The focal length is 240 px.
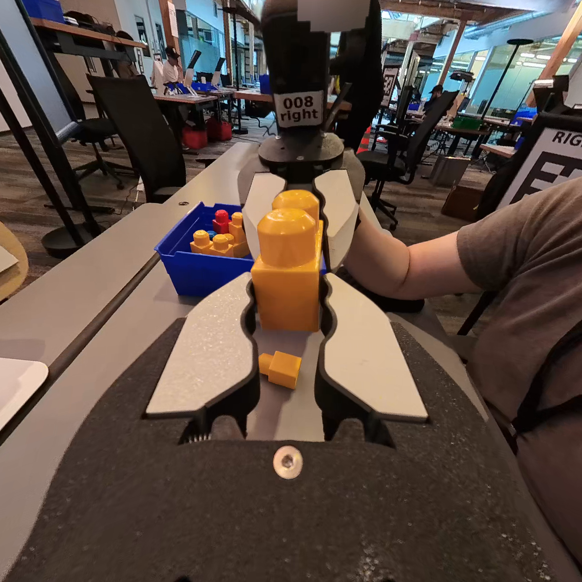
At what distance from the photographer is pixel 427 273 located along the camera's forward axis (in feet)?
1.352

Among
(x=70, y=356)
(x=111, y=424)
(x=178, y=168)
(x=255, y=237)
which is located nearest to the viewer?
(x=111, y=424)

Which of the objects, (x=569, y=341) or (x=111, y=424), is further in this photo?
(x=569, y=341)

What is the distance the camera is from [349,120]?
1793 mm

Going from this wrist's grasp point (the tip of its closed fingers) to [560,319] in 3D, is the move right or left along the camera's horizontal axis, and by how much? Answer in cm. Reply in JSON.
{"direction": "right", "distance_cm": 30.3}

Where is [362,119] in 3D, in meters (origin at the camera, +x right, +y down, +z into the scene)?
(0.526, -1.271, 1.807)

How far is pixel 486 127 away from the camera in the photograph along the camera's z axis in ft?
12.019

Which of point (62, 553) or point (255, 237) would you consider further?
point (255, 237)

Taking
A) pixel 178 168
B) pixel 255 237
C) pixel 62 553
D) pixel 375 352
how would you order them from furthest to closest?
pixel 178 168 > pixel 255 237 > pixel 375 352 > pixel 62 553

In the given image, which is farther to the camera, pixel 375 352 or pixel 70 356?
pixel 70 356

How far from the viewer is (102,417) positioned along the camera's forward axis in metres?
0.060

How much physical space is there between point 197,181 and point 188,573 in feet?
3.855

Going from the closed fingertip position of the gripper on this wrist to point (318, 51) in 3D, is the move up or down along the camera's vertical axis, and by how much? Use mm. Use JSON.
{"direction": "up", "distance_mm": 152}

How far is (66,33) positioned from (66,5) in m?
5.314

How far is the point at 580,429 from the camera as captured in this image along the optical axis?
231mm

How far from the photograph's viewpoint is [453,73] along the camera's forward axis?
13.309 feet

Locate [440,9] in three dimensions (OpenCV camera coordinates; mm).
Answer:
(2850, -5368, 4662)

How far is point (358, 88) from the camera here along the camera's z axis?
1.662 m

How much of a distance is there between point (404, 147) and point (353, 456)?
9.304ft

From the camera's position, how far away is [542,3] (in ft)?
13.376

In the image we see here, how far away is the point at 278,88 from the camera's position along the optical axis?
187 millimetres

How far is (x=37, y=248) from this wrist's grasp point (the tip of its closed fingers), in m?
2.364

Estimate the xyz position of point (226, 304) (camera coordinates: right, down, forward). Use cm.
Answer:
(-2.7, 0.5, 10.1)

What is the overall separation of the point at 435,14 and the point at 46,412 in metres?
7.669

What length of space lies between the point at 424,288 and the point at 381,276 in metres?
0.079

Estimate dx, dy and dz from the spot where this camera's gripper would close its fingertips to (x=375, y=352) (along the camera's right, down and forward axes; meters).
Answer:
(0.029, 0.028, -0.064)

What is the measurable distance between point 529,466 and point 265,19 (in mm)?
471
